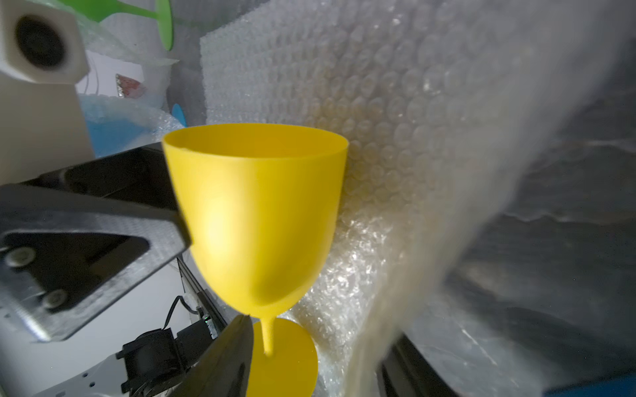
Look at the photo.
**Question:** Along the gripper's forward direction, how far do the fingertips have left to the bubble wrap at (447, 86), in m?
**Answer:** Around 0.03 metres.

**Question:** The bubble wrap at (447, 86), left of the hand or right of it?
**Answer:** Right.

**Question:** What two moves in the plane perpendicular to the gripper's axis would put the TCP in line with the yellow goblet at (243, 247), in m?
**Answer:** It's 0.03 metres left and 0.03 metres up.

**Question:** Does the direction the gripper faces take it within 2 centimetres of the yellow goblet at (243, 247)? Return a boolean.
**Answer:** False

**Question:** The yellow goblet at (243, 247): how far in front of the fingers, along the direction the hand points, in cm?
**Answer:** Around 1 centimetre.

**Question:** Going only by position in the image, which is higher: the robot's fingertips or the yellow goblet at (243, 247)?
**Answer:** The yellow goblet at (243, 247) is higher in the image.

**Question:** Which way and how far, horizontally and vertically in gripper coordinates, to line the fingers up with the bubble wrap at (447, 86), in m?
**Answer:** Move 0.05 metres right and 0.09 metres up.

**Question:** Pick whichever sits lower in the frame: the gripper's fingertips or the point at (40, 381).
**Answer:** In the frame, the point at (40, 381) appears lower than the gripper's fingertips.

